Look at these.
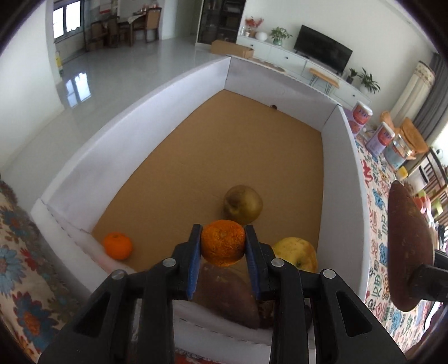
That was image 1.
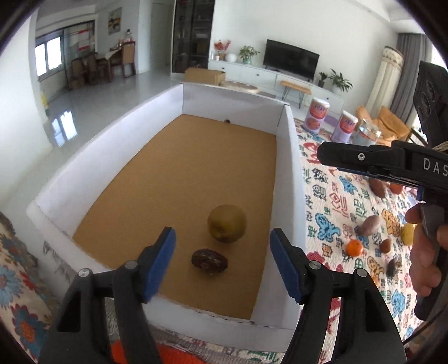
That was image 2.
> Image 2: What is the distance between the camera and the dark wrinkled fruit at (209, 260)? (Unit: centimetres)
17.8 cm
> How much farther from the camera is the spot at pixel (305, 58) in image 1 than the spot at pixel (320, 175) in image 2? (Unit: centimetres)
148.0 cm
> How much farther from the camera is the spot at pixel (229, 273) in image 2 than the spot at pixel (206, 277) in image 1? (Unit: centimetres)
4.8 cm
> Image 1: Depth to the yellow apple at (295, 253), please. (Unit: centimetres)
15.2 cm
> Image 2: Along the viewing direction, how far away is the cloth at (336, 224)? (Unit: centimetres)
27.4 cm
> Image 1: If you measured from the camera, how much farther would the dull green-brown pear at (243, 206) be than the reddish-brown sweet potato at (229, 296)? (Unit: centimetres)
4.7 cm
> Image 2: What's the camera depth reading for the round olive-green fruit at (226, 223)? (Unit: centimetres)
19.0 cm
